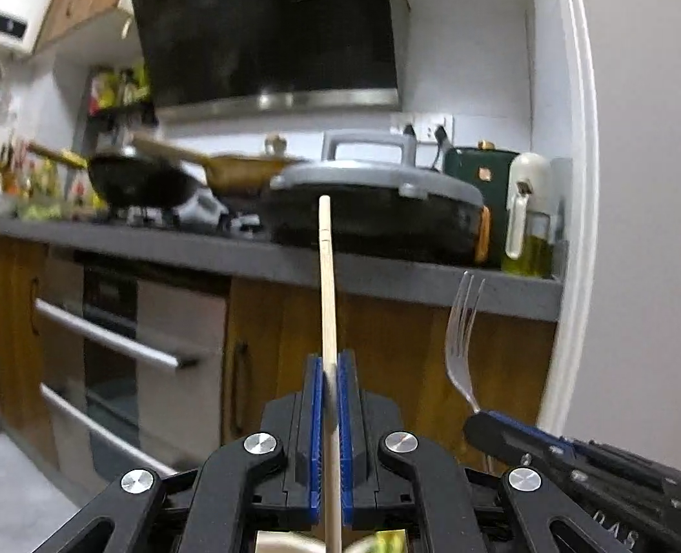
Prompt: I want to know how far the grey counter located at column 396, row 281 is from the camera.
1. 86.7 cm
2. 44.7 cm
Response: 2

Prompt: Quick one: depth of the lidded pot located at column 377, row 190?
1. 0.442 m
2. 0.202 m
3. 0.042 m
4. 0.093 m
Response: 1

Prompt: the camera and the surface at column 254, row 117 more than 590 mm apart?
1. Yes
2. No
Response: 1

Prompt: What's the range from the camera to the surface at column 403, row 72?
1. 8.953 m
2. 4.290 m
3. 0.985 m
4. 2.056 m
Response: 3

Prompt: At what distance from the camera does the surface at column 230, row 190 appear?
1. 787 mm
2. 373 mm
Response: 1

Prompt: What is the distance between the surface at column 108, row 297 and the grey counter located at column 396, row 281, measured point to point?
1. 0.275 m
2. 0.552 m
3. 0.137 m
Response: 2

